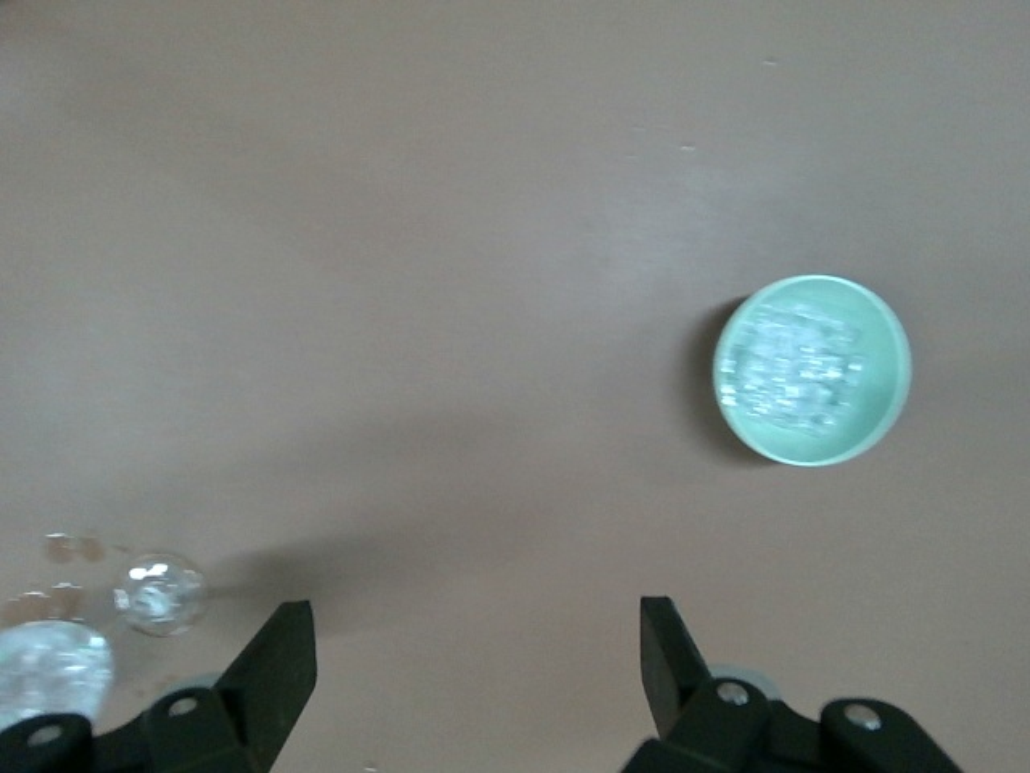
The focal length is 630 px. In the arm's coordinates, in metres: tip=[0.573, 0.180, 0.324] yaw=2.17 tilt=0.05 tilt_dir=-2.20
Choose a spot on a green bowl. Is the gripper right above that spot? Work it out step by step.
Green bowl: pixel (877, 393)
Where the gripper would land: (507, 435)
Offset right in the picture ~ 0.272 m
Offset up in the picture ~ 0.032 m
Picture right, in the arm's axes = (cos(yaw), sin(yaw)) = (cos(2.17), sin(2.17)) = (-0.564, 0.826)
Picture up, in the arm's axes = (-sin(yaw), cos(yaw)) = (-0.826, -0.564)
Move = offset right * picture right + offset up * picture up = 0.272 * (-0.564, 0.826) + 0.032 * (-0.826, -0.564) = (-0.180, 0.207) m
Goal = tip + move = (0.573, 0.180) + (-0.180, 0.207) = (0.393, 0.387) m
Length of the move = sqrt((-0.180)**2 + 0.207**2) = 0.274 m
Lined up (within 0.02 m)? 0.274 >= 0.02, so no
